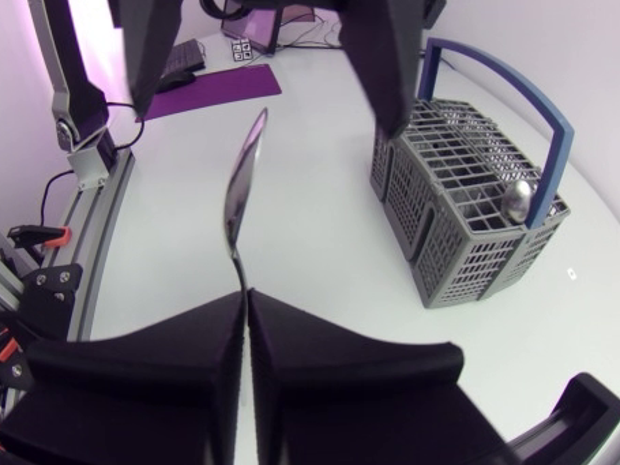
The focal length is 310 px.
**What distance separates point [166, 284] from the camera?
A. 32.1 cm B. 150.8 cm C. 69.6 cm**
A. 32.1 cm

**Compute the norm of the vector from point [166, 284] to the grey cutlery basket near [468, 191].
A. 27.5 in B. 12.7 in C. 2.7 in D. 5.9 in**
B. 12.7 in

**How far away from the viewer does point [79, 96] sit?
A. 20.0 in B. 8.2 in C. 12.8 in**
C. 12.8 in

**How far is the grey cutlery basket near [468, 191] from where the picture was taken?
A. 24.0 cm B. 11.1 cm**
A. 24.0 cm

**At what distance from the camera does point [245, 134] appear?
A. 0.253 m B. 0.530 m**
B. 0.530 m

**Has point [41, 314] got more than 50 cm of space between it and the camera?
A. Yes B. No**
B. No

